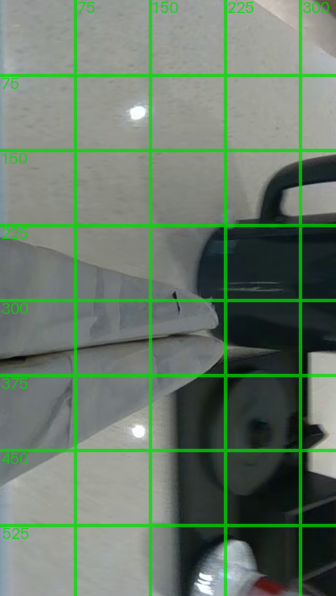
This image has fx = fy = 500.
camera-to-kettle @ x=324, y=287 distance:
42.7 cm
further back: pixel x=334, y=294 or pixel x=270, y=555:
pixel x=270, y=555
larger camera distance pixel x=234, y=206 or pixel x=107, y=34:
pixel x=234, y=206
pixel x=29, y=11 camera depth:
38.1 cm
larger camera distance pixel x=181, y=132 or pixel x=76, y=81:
pixel x=181, y=132
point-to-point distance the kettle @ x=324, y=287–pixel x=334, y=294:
1.0 cm
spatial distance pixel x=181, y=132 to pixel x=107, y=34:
11.5 cm
